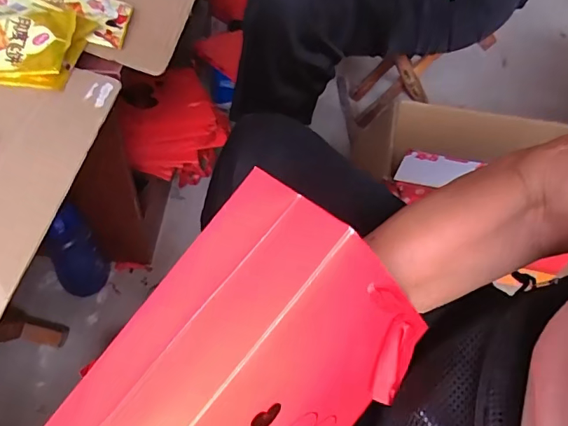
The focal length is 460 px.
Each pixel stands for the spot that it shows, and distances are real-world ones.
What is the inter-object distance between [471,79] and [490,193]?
1.256 meters

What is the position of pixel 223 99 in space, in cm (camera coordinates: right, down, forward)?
(-15.4, -28.0, 114.7)

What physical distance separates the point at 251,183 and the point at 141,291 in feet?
2.221

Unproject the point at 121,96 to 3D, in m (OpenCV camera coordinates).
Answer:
(-0.332, -0.236, 0.925)

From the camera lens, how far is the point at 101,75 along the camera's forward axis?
535mm

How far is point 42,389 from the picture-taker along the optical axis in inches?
29.18

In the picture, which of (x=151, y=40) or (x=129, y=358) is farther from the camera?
(x=151, y=40)

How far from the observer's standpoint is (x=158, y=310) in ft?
0.811

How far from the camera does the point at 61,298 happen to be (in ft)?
2.780

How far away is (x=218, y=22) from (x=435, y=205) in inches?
54.22

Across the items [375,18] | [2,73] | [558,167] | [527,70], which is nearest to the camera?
[558,167]

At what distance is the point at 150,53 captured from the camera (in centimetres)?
58.9

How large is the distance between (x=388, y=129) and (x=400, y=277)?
66.7cm

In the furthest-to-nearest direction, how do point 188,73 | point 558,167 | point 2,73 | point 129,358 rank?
point 188,73, point 2,73, point 558,167, point 129,358

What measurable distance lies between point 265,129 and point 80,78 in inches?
9.56

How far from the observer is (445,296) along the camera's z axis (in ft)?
1.095

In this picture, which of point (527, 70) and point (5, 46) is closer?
point (5, 46)

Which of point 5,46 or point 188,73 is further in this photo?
point 188,73

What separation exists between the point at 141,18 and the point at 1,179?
0.322 m

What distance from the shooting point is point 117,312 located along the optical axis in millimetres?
833

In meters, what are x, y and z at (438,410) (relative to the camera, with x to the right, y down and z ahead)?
(0.105, 0.135, 0.311)

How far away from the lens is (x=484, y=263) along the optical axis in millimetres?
332

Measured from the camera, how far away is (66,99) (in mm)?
495
